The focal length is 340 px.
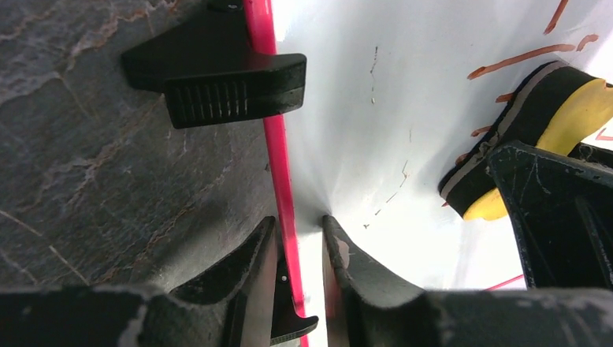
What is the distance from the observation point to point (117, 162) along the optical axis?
83 mm

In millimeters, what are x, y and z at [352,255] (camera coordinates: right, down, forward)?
(13, 23, 96)

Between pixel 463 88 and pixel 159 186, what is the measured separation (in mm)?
106

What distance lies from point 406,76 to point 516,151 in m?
0.056

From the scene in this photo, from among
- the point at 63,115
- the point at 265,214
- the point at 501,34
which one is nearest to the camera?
the point at 63,115

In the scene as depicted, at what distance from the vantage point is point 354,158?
127 mm

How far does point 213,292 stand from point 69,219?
3.8 cm

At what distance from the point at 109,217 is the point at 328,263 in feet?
0.200

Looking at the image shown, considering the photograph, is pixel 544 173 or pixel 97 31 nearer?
pixel 97 31

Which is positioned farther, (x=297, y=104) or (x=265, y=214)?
(x=265, y=214)

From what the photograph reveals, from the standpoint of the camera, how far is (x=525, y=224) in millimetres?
127

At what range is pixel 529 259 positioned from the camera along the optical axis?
12.2 cm

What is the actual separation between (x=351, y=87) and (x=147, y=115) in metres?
0.058

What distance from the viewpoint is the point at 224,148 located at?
12.2 centimetres

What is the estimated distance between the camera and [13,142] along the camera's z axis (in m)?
0.061

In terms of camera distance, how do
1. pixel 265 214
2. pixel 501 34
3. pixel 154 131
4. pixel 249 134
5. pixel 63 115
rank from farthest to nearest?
pixel 265 214 > pixel 249 134 > pixel 501 34 > pixel 154 131 > pixel 63 115

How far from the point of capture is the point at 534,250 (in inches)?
4.87

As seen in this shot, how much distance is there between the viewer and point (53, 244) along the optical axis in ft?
0.242

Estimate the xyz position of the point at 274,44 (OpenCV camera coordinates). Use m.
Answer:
(-0.008, -0.031, 0.082)

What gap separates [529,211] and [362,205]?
2.46 inches

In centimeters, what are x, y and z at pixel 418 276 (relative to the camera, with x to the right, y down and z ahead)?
(7.4, 6.8, 22.4)

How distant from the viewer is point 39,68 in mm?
61

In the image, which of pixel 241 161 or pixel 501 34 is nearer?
pixel 501 34
